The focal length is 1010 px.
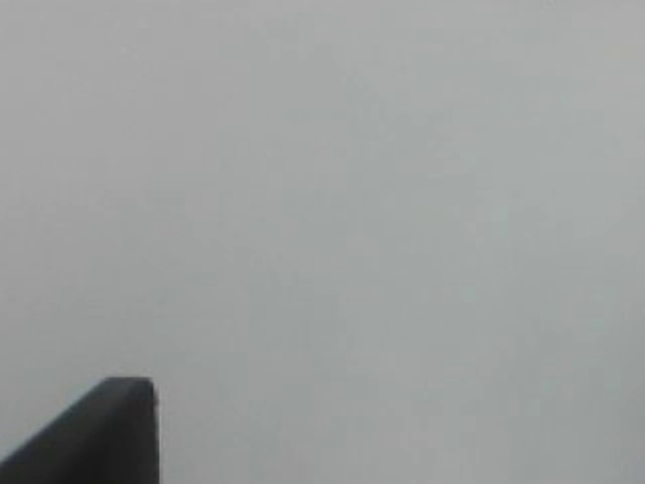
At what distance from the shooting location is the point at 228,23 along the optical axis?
0.458m

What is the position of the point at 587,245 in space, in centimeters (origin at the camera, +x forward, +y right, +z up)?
(38.6, 10.3, -0.1)

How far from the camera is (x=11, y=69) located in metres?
0.450

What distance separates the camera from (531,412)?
352 millimetres

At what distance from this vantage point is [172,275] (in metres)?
0.390

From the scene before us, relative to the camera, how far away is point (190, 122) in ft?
1.407

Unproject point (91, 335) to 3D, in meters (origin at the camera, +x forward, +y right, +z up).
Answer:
(0.379, -0.083, -0.034)

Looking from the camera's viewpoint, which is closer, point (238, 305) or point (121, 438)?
point (121, 438)

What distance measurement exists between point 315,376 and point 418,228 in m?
0.073

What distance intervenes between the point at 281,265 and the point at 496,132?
0.355 ft

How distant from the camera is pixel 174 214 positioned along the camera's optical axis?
40.4 centimetres

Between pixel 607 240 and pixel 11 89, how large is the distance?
259 millimetres

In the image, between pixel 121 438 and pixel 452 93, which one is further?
pixel 452 93

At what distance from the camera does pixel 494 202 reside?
399 millimetres

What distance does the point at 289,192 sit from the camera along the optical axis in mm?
407

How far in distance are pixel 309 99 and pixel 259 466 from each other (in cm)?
16.1

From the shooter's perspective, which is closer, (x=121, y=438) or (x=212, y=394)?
(x=121, y=438)

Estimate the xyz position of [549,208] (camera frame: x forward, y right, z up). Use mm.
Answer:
(396, 90, 13)

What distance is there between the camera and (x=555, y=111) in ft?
1.381

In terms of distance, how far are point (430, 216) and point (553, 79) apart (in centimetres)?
9.1

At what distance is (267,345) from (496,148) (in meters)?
0.127
